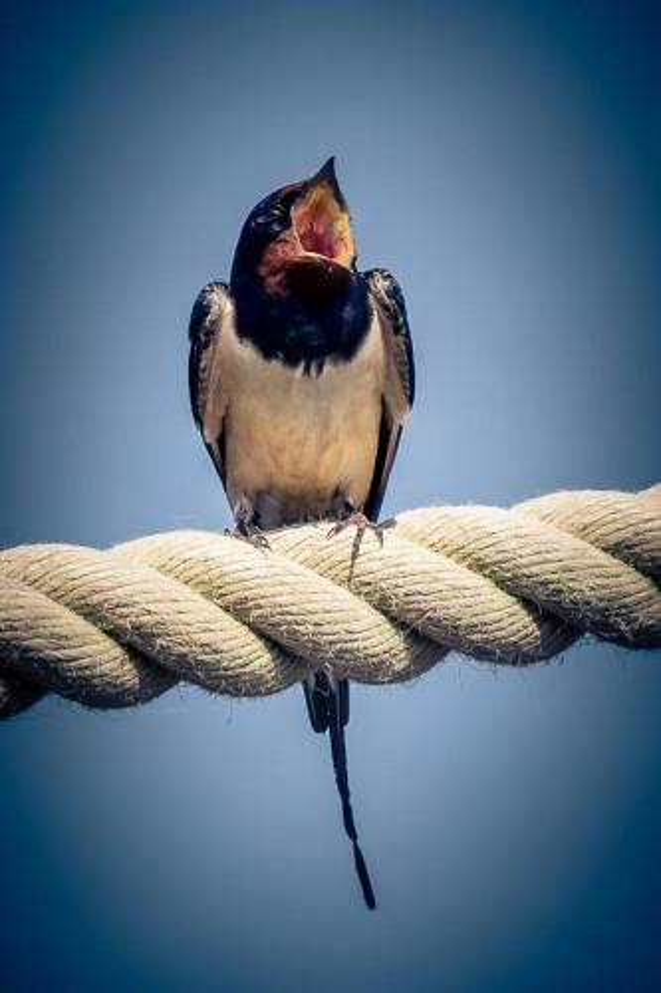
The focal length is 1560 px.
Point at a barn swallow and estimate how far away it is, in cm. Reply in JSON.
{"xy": [302, 392], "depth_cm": 34.8}
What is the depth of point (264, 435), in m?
0.356
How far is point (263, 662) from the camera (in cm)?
24.3
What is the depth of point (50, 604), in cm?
23.5
